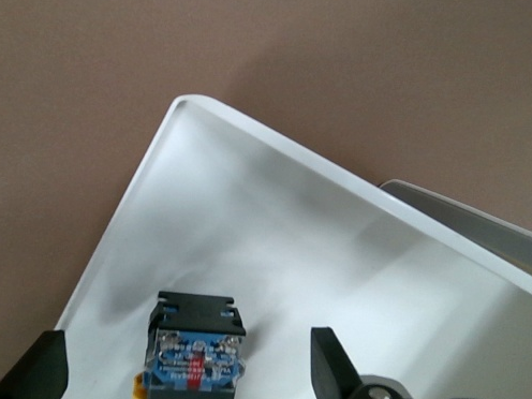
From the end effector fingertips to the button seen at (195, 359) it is 0.013 meters.
